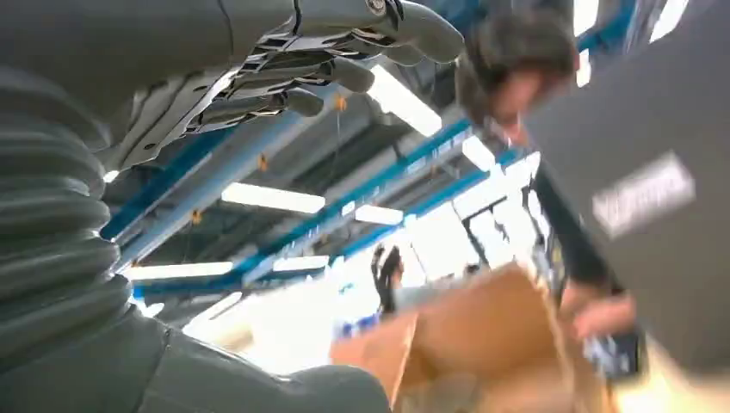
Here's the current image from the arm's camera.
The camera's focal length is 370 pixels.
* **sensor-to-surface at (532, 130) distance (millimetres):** 294
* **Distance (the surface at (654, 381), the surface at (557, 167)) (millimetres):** 184
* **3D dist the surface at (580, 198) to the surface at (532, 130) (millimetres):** 66
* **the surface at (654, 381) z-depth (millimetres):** 287
